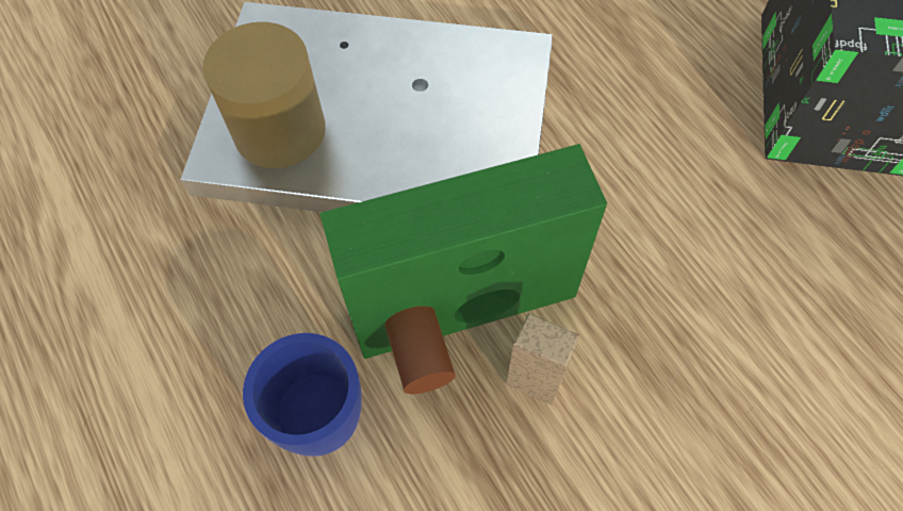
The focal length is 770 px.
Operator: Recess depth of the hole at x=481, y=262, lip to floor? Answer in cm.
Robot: About 0.3 centimetres.
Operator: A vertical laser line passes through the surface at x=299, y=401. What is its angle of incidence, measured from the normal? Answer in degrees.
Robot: About 0 degrees.
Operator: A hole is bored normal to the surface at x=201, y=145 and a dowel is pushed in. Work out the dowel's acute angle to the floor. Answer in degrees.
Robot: About 90 degrees.
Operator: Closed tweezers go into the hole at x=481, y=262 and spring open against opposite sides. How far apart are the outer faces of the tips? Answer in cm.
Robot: About 2.1 centimetres.
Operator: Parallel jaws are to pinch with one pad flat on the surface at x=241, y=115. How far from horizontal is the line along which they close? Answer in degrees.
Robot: About 0 degrees.
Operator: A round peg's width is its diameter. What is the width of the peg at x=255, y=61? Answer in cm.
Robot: About 5.3 centimetres.
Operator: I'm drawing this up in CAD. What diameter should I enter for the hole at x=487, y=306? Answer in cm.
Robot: About 3.5 centimetres.
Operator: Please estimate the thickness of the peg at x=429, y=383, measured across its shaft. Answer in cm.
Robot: About 2.5 centimetres.
